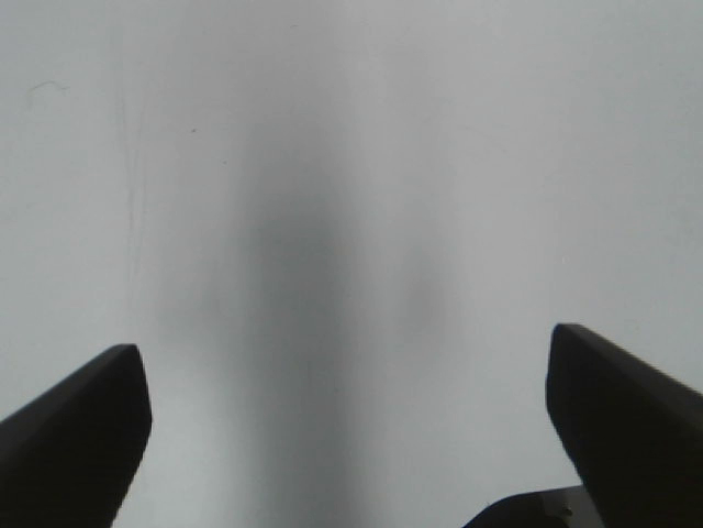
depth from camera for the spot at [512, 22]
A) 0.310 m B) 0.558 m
A

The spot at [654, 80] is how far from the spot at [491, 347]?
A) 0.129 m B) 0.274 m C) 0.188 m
C

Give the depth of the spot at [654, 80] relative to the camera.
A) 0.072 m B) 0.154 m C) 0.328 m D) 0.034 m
C

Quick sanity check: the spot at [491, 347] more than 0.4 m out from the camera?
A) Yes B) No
B

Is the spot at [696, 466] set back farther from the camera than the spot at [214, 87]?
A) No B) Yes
A

